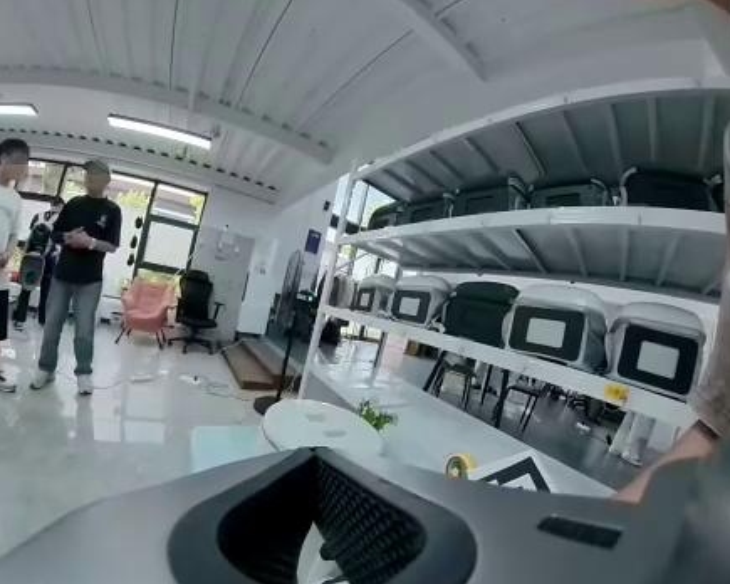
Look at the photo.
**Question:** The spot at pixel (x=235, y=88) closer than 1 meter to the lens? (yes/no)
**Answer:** no

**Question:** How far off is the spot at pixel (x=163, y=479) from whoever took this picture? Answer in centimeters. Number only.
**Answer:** 84.2

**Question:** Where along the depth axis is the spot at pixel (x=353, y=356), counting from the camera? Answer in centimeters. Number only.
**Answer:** 440.3

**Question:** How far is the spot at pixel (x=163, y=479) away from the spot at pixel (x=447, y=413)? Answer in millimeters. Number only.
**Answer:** 1552

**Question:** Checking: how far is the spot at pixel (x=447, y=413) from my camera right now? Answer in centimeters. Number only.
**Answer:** 122.0

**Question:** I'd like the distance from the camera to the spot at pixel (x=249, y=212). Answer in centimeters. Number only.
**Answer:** 402.7

